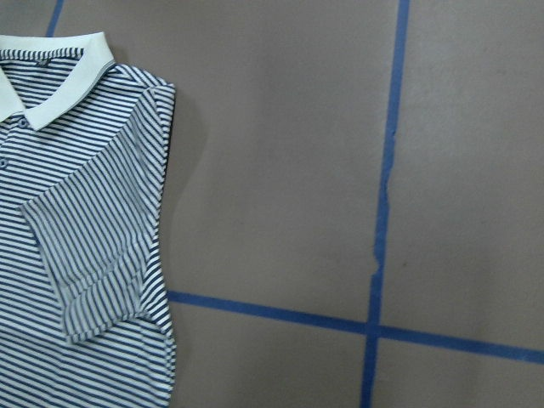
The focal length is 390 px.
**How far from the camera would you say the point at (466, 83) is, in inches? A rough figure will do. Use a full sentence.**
The point at (466, 83) sits 14 in from the camera.

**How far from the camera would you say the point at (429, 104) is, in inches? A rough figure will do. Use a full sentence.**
The point at (429, 104) sits 14 in from the camera.

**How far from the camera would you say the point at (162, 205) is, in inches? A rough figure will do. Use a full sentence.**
The point at (162, 205) sits 15 in from the camera.

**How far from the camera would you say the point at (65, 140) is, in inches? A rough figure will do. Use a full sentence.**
The point at (65, 140) sits 17 in from the camera.

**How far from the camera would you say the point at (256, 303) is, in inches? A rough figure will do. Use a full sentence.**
The point at (256, 303) sits 14 in from the camera.

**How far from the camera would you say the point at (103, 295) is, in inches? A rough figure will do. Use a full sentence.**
The point at (103, 295) sits 14 in from the camera.

